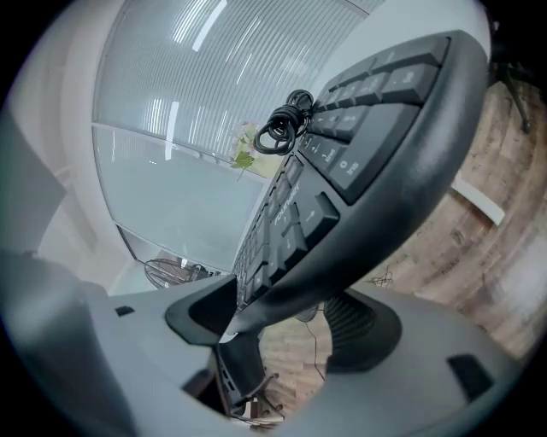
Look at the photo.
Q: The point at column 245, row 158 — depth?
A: 36.0 centimeters or so.
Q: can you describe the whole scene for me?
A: A fisheye wrist view shows a black keyboard tilted on its side between two dark gripper fingers, with its black cable coiled up next to the keys. Behind it are a pale ribbed panel with light reflections, some green leaves and a wood-look floor. Pale gripper parts fill the bottom of the frame.
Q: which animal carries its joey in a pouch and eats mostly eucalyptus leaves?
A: That's the koala.
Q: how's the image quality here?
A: Fisheye view, a bit soft and hazy
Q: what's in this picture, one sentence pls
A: A gripper is holding up a black keyboard with its cable bundled, in a room with a wood-look floor and a ribbed, glass-like panel.
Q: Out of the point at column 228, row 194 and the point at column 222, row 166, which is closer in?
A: the point at column 222, row 166
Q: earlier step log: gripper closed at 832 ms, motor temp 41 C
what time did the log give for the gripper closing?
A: 832 ms
